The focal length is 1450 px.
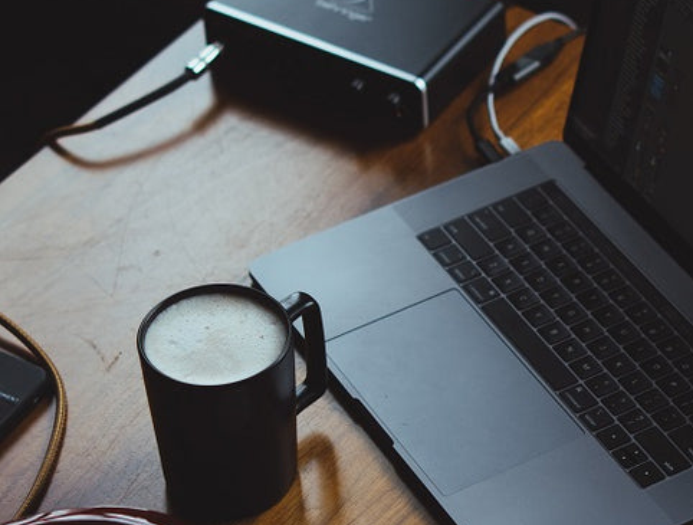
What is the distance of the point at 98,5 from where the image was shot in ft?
9.04

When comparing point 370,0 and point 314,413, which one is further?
point 370,0

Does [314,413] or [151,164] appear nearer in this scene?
[314,413]

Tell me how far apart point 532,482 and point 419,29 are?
0.51 meters

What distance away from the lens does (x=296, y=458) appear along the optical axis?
104 centimetres

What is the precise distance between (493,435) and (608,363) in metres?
0.11

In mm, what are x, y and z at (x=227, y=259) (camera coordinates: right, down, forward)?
(-97, -2, 1208)

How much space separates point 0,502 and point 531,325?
1.33 feet

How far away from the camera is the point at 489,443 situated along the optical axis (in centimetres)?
102

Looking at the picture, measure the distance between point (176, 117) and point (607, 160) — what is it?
0.40 metres

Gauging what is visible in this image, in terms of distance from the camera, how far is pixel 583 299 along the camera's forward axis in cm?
112

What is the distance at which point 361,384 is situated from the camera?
3.52 ft

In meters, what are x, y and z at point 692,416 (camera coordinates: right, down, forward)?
(0.25, 0.11, 1.02)

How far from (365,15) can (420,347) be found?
39 centimetres

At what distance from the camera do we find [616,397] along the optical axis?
1042 millimetres

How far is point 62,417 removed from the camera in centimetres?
107

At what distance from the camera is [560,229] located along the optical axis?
46.3 inches

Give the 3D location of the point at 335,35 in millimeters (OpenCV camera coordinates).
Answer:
(-9, -204, 1329)

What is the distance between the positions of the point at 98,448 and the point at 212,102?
1.35ft

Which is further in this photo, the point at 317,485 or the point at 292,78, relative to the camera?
the point at 292,78

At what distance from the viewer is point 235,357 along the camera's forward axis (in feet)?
3.11
